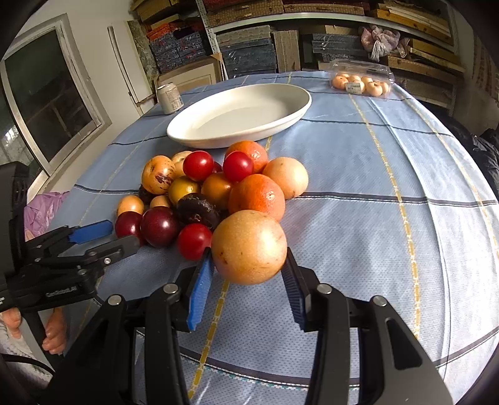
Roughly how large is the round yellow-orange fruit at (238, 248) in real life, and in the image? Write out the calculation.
Actual size ≈ 4.2 cm
Opposite edges: (211, 252), (286, 242)
Size in the image = √((286 - 211)² + (252 - 242)²) = 76 px
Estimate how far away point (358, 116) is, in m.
0.27
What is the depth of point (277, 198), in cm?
14.5
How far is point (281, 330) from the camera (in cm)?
11.1
